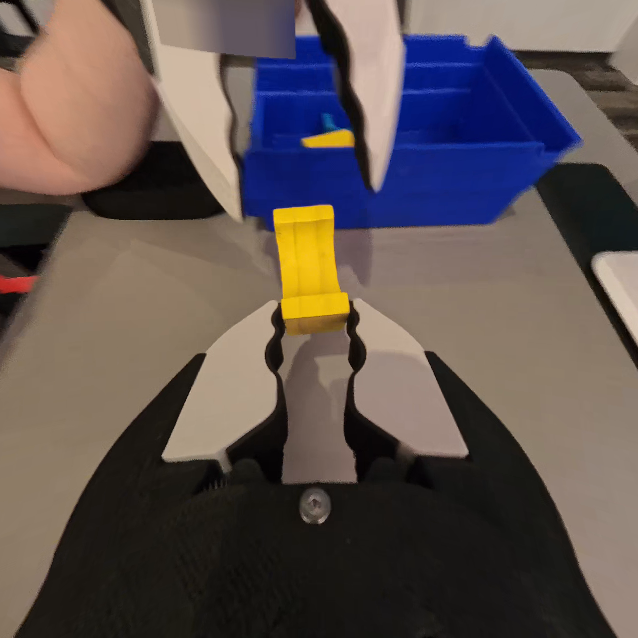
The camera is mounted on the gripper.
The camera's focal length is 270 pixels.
spatial distance the point at column 610, row 300 to the point at column 562, row 263 (cm): 5.7
range to the point at column 338, row 225 (cm): 30.3
spatial distance the point at column 607, row 43 to the point at column 623, row 420 (cm): 359.8
